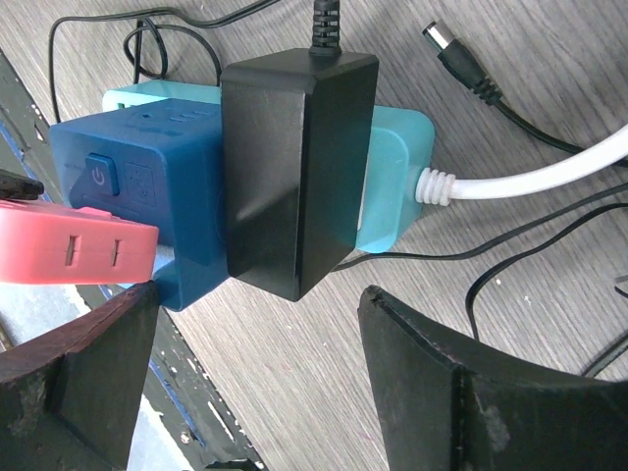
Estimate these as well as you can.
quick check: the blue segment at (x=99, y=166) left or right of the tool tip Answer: left
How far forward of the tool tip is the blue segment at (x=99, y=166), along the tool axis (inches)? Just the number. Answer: 0.8
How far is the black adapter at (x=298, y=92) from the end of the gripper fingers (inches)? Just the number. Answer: 2.8
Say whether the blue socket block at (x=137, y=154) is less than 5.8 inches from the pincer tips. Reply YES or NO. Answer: YES
